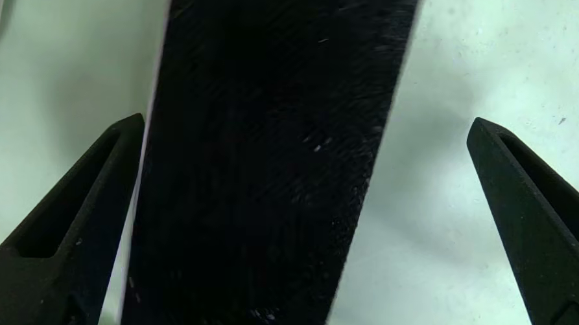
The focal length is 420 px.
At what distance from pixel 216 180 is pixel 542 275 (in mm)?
69

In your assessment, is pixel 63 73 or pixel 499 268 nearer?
pixel 63 73

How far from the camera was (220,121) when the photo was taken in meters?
0.085

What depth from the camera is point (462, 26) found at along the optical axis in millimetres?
124

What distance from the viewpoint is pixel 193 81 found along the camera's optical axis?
0.274 feet

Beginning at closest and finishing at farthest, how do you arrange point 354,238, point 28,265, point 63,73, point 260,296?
point 28,265 < point 260,296 < point 63,73 < point 354,238

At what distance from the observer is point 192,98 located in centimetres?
8.4

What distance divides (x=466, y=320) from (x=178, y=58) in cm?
13.6

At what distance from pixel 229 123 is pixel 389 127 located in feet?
0.206

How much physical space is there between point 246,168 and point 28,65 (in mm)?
77

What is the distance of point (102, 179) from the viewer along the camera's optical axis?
0.085 metres

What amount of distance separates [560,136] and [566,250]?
0.073 metres

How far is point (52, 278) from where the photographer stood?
0.065 metres

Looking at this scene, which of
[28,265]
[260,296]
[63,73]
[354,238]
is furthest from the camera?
[354,238]

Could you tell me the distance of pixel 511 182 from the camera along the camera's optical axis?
0.098 m

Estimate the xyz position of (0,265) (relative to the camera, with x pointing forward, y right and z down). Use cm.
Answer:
(6.6, -4.7, 1.7)

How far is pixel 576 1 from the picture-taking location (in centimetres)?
12.5

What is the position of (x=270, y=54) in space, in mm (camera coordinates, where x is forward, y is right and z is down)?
(80, -4, -21)

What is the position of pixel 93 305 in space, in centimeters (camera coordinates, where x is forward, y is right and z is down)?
(8.1, -3.8, 2.8)

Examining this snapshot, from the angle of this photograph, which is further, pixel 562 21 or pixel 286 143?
pixel 562 21

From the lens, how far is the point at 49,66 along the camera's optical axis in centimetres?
11.5

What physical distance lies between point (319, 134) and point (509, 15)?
0.262ft
